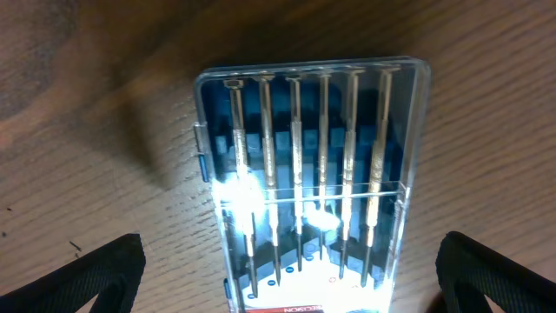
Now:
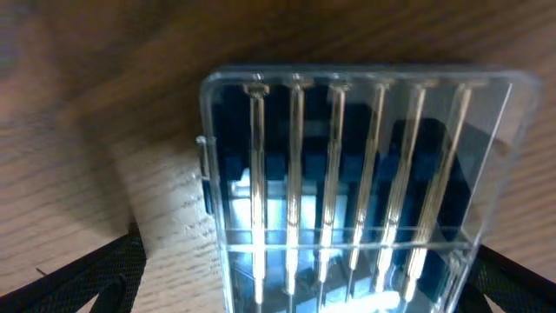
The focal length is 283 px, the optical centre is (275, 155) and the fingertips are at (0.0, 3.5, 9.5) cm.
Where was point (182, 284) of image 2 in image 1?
[188, 248]
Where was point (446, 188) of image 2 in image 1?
[384, 150]
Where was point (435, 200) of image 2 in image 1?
[378, 160]
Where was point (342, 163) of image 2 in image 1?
[303, 136]
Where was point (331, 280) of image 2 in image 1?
[306, 233]
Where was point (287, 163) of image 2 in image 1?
[262, 139]
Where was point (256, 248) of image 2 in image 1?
[243, 206]
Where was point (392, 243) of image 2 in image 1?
[349, 195]
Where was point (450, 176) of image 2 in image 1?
[386, 140]
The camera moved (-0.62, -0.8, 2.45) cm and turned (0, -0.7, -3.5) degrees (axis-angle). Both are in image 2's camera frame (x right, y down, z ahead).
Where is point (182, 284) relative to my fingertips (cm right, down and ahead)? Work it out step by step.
Same point in image 1: (188, 248)
Lens distortion: small
Without the rotation = (188, 248) rotated by (0, 0.7, 3.5) degrees = (186, 242)
Shift in y = 242 − 284 = -42 px
Pixels from centre = 242 − 155 = 87 px
Depth = (focal length × move down − pixels from centre × move ahead) / shift = (283 × (-0.8) − 87 × 2.45) / (-42) = (-226.4 − 213.15) / (-42) = -439.55 / (-42) = 10.5 cm
Right of the camera = (x − centre x) × depth / focal length = (182 − 275) × 10.5 / 283 = -3.5 cm
Down from the camera = (y − centre y) × depth / focal length = (284 − 155) × 10.5 / 283 = 4.8 cm
From the fingertips = (right, down, depth) − fingertips = (-3.5, 4.8, 10.5) − (0.0, 3.5, 9.5) = (-3.5, 1.3, 1.0) cm
If I closed now, would that point be between the fingertips? maybe
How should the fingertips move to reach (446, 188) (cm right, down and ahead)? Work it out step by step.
Same point in image 1: (384, 150)
Lens distortion: small
Without the rotation = (384, 150) rotated by (0, 0.7, 3.5) degrees = (388, 157)
Shift in x = 388 − 446 = -58 px
Pixels from centre = 388 − 275 = 113 px
Depth = (focal length × move right − pixels from centre × move ahead) / shift = (283 × (-0.62) − 113 × 2.45) / (-58) = (-175.46 − 276.85) / (-58) = -452.31 / (-58) = 7.8 cm
Right of the camera = (x − centre x) × depth / focal length = (446 − 275) × 7.8 / 283 = 4.7 cm
Down from the camera = (y − centre y) × depth / focal length = (188 − 155) × 7.8 / 283 = 0.9 cm
From the fingertips = (right, down, depth) − fingertips = (4.7, 0.9, 7.8) − (0.0, 3.5, 9.5) = (4.7, -2.6, -1.7) cm
If I closed now, would that point be between the fingertips? no
